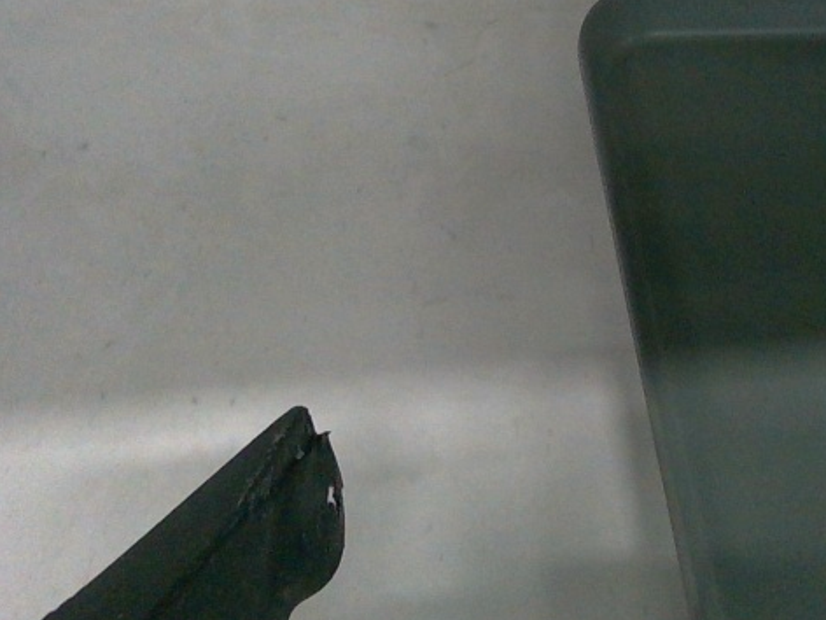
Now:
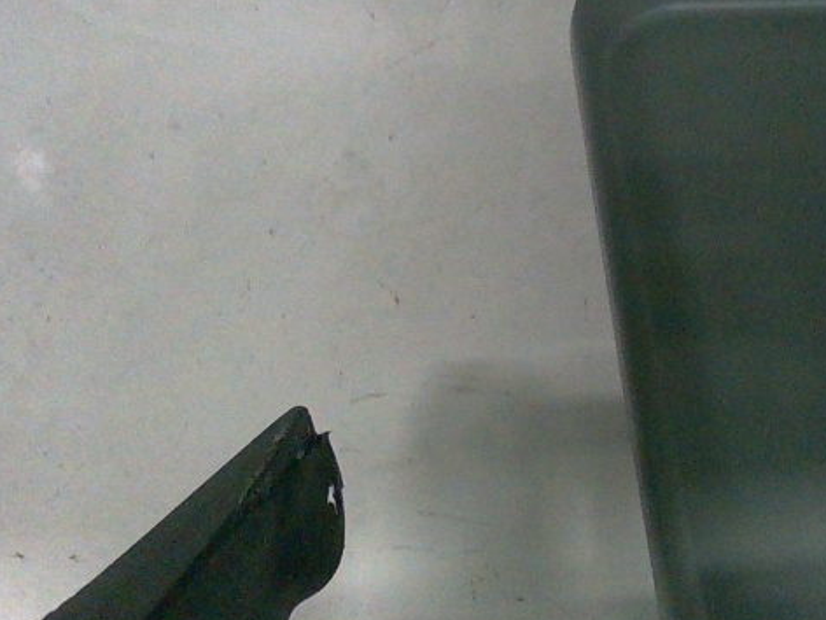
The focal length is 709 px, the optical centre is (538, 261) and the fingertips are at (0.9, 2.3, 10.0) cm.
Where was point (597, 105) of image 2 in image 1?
[601, 105]
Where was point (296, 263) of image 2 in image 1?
[375, 214]
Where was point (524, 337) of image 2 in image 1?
[548, 267]
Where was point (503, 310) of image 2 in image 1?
[531, 249]
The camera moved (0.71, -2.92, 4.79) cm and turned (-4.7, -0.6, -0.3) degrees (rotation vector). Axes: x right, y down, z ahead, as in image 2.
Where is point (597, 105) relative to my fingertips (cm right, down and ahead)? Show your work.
Match in image 1: (601, 105)
Lens distortion: small
Corrected for the turn = (601, 105) rotated by (4.7, 0.6, 0.3) degrees = (611, 43)
Parallax in y = 43 − 105 = -62 px
Pixels from centre = 43 − 261 = -218 px
Depth = (focal length × move down − pixels from centre × move ahead) ÷ parallax = (709 × (-2.92) − (-218) × 4.79) ÷ (-62) = (-2070.28 − (-1044.22)) ÷ (-62) = -1026.06 ÷ (-62) = 16.5 cm
Right of the camera = (x − centre x) × depth ÷ focal length = (597 − 538) × 16.5 ÷ 709 = 1.4 cm
Down from the camera = (y − centre y) × depth ÷ focal length = (105 − 261) × 16.5 ÷ 709 = -3.6 cm
From the fingertips = (right, down, depth) − fingertips = (1.4, -3.6, 16.5) − (0.9, 2.3, 10.0) = (0.5, -5.9, 6.5) cm
Between the fingers? no
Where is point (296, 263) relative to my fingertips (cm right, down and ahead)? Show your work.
Match in image 1: (375, 214)
Lens distortion: small
Corrected for the turn = (375, 214) rotated by (4.7, 0.6, 0.3) degrees = (382, 154)
Parallax in y = 154 − 263 = -109 px
Pixels from centre = 154 − 261 = -107 px
Depth = (focal length × move down − pixels from centre × move ahead) ÷ parallax = (709 × (-2.92) − (-107) × 4.79) ÷ (-109) = (-2070.28 − (-512.53)) ÷ (-109) = -1557.75 ÷ (-109) = 14.3 cm
Right of the camera = (x − centre x) × depth ÷ focal length = (296 − 538) × 14.3 ÷ 709 = -4.9 cm
Down from the camera = (y − centre y) × depth ÷ focal length = (263 − 261) × 14.3 ÷ 709 = 0.0 cm
From the fingertips = (right, down, depth) − fingertips = (-4.9, 0.0, 14.3) − (0.9, 2.3, 10.0) = (-5.8, -2.3, 4.3) cm
Between the fingers? no
